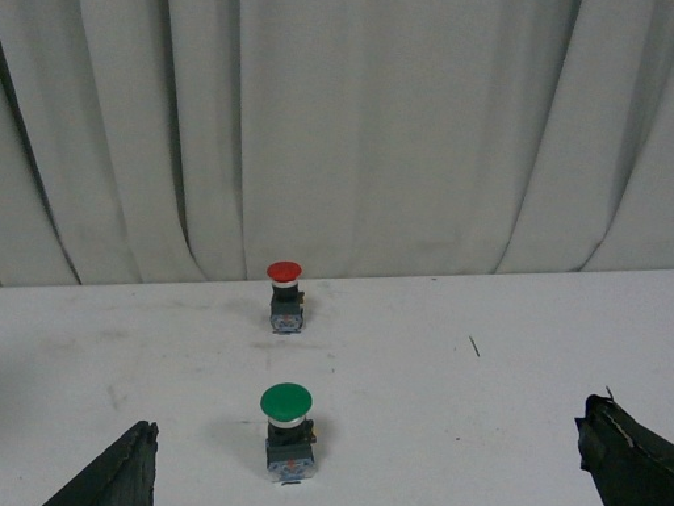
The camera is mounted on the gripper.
Estimate how far from the lens the green button located at column 287, row 401 is. Tell me briefly.

It's roughly 38.0cm from the lens.

will need to grip the green button located at column 287, row 401, how wide is it
Tell me briefly.

Around 3.6cm, I'd say.

For the log: distance between the green button located at column 287, row 401 and the red-capped button located at column 281, row 272? Tell me briefly.

21.6cm or so.

